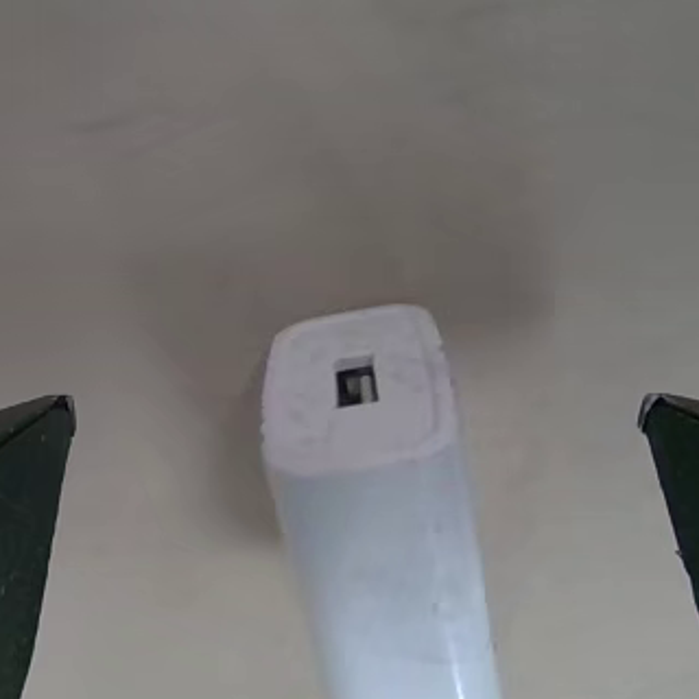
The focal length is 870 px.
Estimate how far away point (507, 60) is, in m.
0.101
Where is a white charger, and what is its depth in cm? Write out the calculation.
Position in the image: (359, 422)
Edge pixels: (289, 546), (473, 516)
Size in pixels = √((473 - 289)² + (546 - 516)²) = 186 px
Real size ≈ 2.1 cm
Depth = focal length · real size / size in pixels = 870 · 2.1 / 186 = 9.8 cm
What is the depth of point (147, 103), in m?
0.105
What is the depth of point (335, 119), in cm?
10.5
